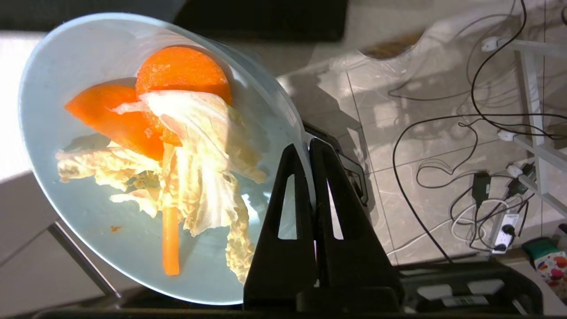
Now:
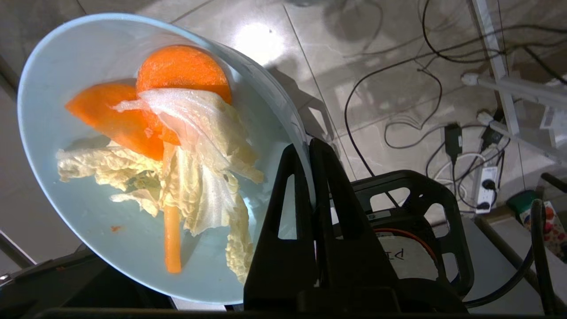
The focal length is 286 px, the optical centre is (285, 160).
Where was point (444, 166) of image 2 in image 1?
[468, 208]
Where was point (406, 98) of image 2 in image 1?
[443, 145]
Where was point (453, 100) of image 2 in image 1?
[487, 151]
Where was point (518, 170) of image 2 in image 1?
[537, 219]
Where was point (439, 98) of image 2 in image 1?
[473, 147]
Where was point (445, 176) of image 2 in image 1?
[468, 216]
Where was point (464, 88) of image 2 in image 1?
[499, 141]
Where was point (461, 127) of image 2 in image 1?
[490, 176]
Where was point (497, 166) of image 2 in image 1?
[518, 214]
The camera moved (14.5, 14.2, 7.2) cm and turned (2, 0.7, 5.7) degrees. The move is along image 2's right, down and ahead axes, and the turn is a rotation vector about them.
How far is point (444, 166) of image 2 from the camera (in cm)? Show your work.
Same point in image 1: (468, 208)
Lens distortion: small
Corrected for the turn = (468, 208) rotated by (-2, -0.7, -5.7) degrees = (468, 200)
Shift in y = 200 - 166 = 34 px
Pixels from centre = 200 - 160 = 40 px
Depth = (focal length * move down - pixels from centre * move ahead) / shift = (286 * 14.2 - 40 * 7.2) / 34 = (4061.2 - 288) / 34 = 3773.2 / 34 = 111.0 cm
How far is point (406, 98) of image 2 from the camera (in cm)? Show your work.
Same point in image 1: (443, 145)
Lens distortion: small
Corrected for the turn = (443, 145) rotated by (-2, -0.7, -5.7) degrees = (436, 140)
Shift in y = 140 - 98 = 42 px
Pixels from centre = 140 - 160 = -20 px
Depth = (focal length * move down - pixels from centre * move ahead) / shift = (286 * 14.2 - (-20) * 7.2) / 42 = (4061.2 - (-144)) / 42 = 4205.2 / 42 = 100.1 cm
